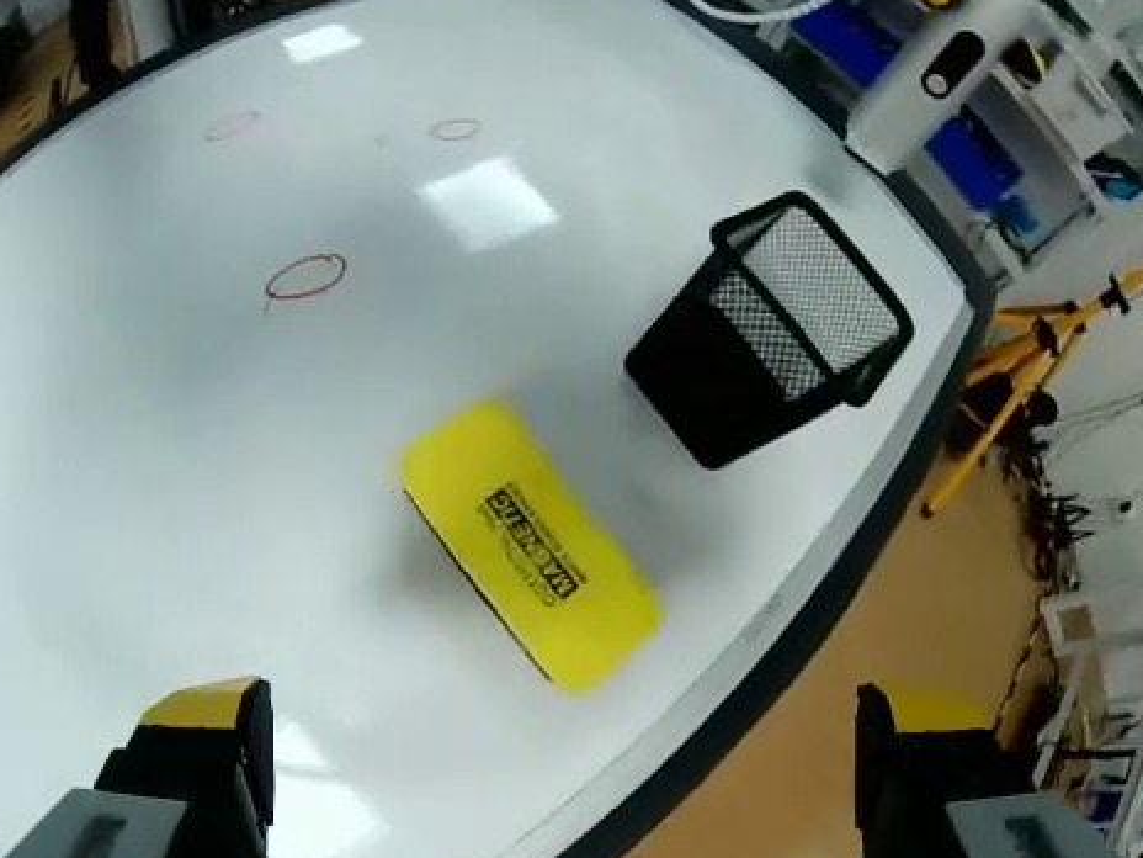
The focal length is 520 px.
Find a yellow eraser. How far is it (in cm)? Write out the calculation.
Pixel: (560, 583)
Edges: (439, 426), (621, 662)
Apparent size = sqrt((621 - 439)**2 + (662 - 426)**2) = 298 px
Real size ~ 11.0 cm
Distance = focal length * real size / apparent size = 520 * 11.0 / 298 = 19.2 cm
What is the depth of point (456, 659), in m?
0.190
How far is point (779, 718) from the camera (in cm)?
104.5
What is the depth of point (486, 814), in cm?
17.4
